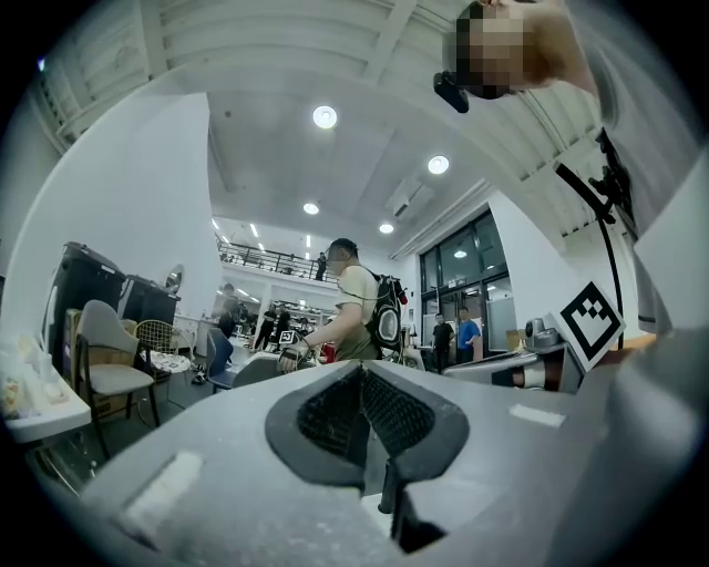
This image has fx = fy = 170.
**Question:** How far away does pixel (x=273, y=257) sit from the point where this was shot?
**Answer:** 5.65 m

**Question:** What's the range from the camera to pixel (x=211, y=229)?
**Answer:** 2.72 m

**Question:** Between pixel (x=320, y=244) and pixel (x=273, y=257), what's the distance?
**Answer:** 1.95 m

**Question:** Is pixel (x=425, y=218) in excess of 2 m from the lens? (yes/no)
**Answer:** yes

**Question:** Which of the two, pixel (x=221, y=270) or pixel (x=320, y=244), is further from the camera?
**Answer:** pixel (x=320, y=244)

